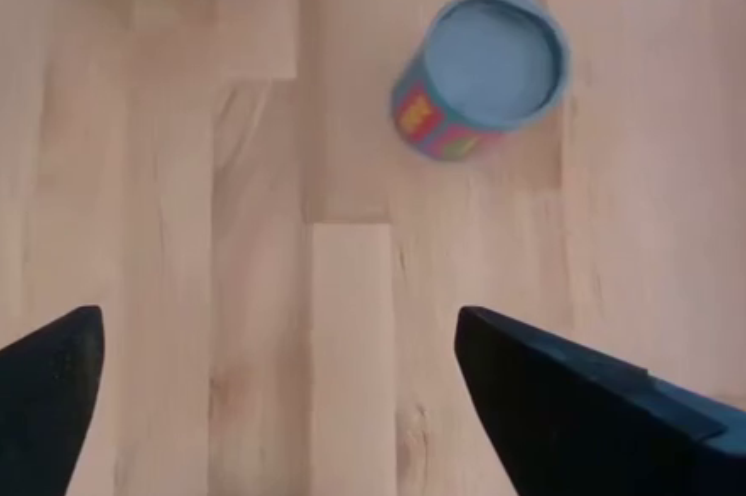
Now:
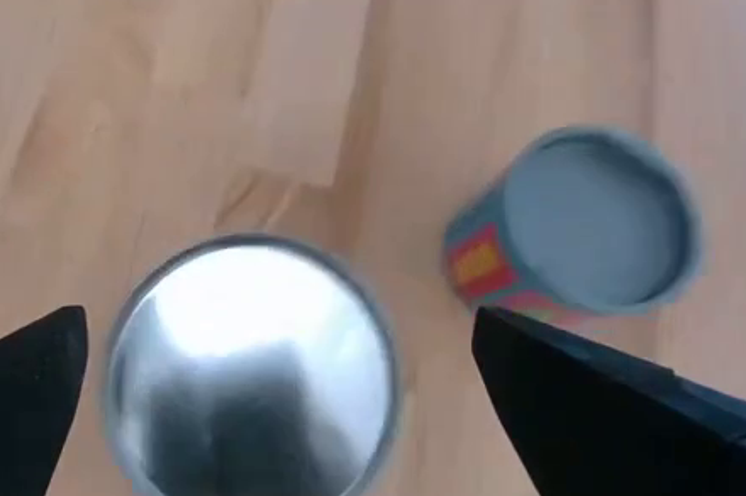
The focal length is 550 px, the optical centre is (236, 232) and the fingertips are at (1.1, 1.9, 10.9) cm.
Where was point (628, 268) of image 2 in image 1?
[521, 89]
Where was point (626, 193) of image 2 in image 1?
[511, 35]
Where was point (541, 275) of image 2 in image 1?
[462, 111]
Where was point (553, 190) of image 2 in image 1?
[460, 45]
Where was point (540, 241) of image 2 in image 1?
[457, 86]
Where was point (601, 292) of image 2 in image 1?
[504, 111]
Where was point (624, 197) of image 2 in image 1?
[510, 38]
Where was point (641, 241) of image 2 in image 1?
[527, 67]
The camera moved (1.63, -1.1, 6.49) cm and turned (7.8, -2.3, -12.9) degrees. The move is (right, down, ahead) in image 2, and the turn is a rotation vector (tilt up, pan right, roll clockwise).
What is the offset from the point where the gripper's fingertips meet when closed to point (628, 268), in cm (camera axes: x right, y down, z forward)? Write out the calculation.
Same point in image 1: (521, 89)
Lens distortion: small
With the camera's turn undone = (521, 89) rotated by (-7.8, 2.3, 12.9) degrees = (561, 233)
Parallax in x = 561 - 628 = -67 px
Pixels from centre = 561 - 236 = 325 px
Depth = (focal length * move right - pixels from centre * move ahead) / parallax = (550 * 1.63 - 325 * 6.49) / (-67) = (896.5 - 2109.25) / (-67) = -1212.75 / (-67) = 18.1 cm
Right of the camera = (x - centre x) * depth / focal length = (628 - 236) * 18.1 / 550 = 12.9 cm
Down from the camera = (y - centre y) * depth / focal length = (268 - 232) * 18.1 / 550 = 1.2 cm
Offset = (right, down, depth) - fingertips = (12.9, 1.2, 18.1) - (1.1, 1.9, 10.9) = (11.8, -0.7, 7.2) cm
Between the fingers? no
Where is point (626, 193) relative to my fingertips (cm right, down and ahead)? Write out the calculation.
Same point in image 1: (511, 35)
Lens distortion: small
With the camera's turn undone = (511, 35) rotated by (-7.8, 2.3, 12.9) degrees = (559, 179)
Parallax in x = 559 - 626 = -67 px
Pixels from centre = 559 - 236 = 323 px
Depth = (focal length * move right - pixels from centre * move ahead) / parallax = (550 * 1.63 - 323 * 6.49) / (-67) = (896.5 - 2096.27) / (-67) = -1199.77 / (-67) = 17.9 cm
Right of the camera = (x - centre x) * depth / focal length = (626 - 236) * 17.9 / 550 = 12.7 cm
Down from the camera = (y - centre y) * depth / focal length = (193 - 232) * 17.9 / 550 = -1.3 cm
Offset = (right, down, depth) - fingertips = (12.7, -1.3, 17.9) - (1.1, 1.9, 10.9) = (11.6, -3.2, 7.0) cm
Between the fingers? no
